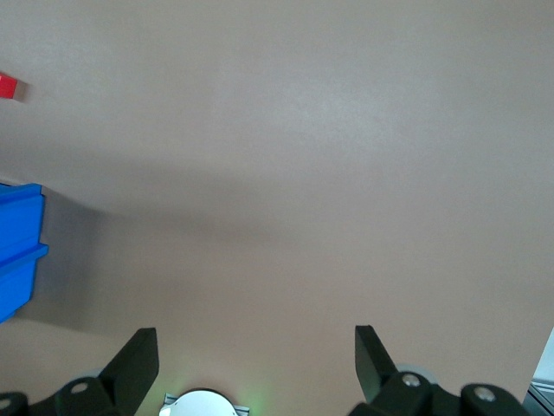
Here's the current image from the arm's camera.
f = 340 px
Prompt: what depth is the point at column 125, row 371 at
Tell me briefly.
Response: Along the camera's viewing axis, the point at column 125, row 371 is 5 in out.

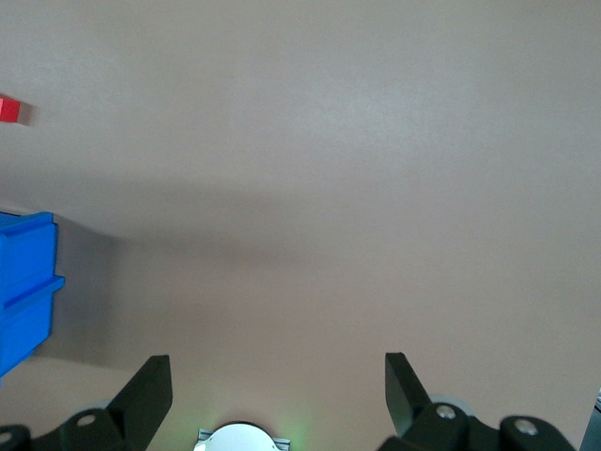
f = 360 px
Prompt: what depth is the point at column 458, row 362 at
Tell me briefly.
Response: Along the camera's viewing axis, the point at column 458, row 362 is 28 in out.

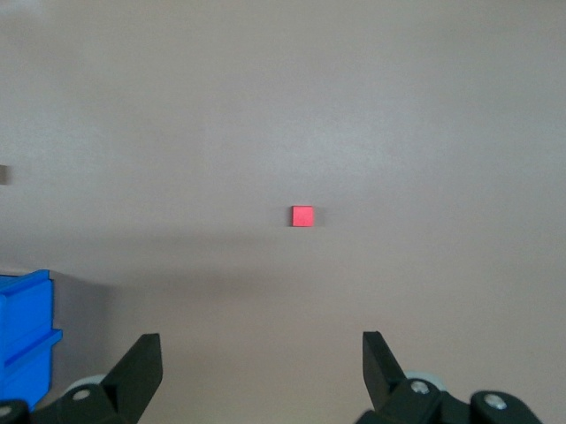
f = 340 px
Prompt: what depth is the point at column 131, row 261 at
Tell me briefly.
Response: Along the camera's viewing axis, the point at column 131, row 261 is 26 in out.

